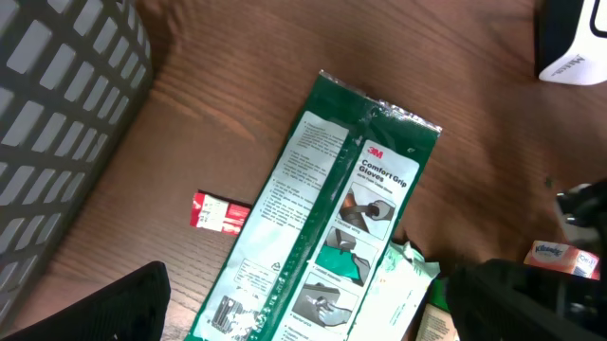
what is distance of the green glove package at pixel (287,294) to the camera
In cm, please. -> 28.3 centimetres
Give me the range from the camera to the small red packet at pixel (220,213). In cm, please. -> 30.4 centimetres
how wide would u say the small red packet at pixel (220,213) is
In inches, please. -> 1.2 inches
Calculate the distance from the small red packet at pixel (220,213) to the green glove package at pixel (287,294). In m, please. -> 0.101 metres
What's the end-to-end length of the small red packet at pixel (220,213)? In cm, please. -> 5.2 centimetres
